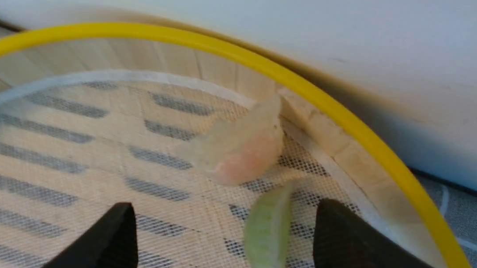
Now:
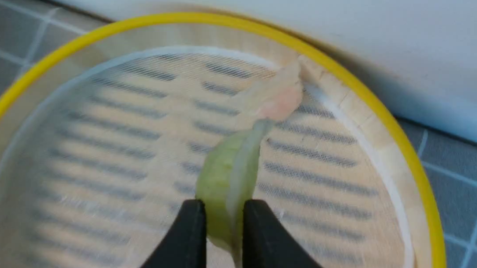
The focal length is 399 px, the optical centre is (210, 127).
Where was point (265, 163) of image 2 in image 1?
[229, 242]
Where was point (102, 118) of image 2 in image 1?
out of view
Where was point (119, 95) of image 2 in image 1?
[23, 138]
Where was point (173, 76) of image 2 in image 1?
[104, 110]
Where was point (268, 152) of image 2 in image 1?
[232, 224]
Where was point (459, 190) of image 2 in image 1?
out of view
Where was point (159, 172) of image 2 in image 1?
hidden
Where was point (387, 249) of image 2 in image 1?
out of view
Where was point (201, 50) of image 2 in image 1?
[144, 76]
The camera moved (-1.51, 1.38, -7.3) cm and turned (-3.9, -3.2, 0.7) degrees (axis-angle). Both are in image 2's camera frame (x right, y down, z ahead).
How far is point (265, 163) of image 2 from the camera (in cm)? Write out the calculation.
Match in image 1: (229, 242)
Lens distortion: small
With the camera's turn undone = (229, 242) rotated by (3.9, 3.2, -0.7) degrees = (252, 213)
Shift in y = 213 - 163 = 50 px
Pixels from centre = 213 - 127 = 86 px
Depth = (focal length * move down - pixels from centre * move ahead) / shift = (399 * 1.38 - 86 * (-7.3)) / 50 = (550.62 - (-627.8)) / 50 = 1178.42 / 50 = 23.6 cm
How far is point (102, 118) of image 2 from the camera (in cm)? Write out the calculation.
Match in image 1: out of view, so can't triangulate
Depth by eye ≈ 25.7 cm
